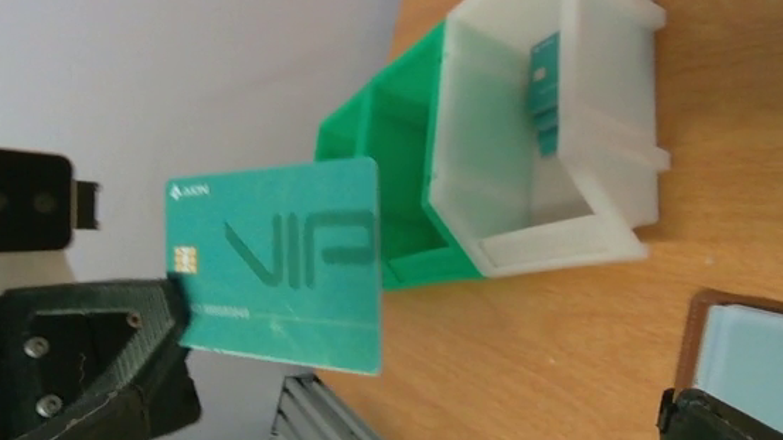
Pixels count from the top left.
(1) how wide would u say the teal credit card is
Reply in plain English.
Solution: About 5.2 centimeters across.
(2) Camera distance of the white bin at [524, 211]? Reply in plain English.
Solution: 38.4 centimeters or so.
(3) Estimate the camera's range to the teal credit card. Reply in plain English.
Solution: 15.3 centimeters or so.
